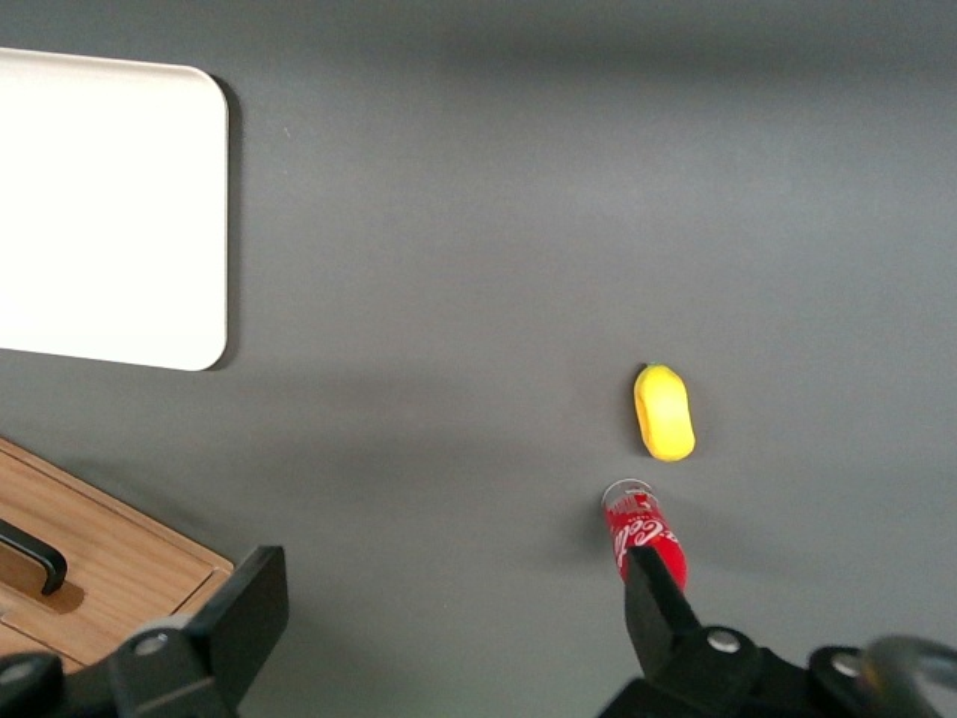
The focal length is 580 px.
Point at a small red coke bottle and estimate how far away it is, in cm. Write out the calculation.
Position in the image: (633, 515)
Edges: (613, 544), (668, 530)
Size in the image = sqrt((668 - 613)^2 + (544 - 530)^2) = 57 px
Physical size ≈ 4.5 cm
Distance = focal length * physical size / size in the image = 580 * 4.5 / 57 = 45.8 cm
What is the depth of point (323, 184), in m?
0.502
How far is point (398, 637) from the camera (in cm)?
59.3
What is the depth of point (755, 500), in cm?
54.0
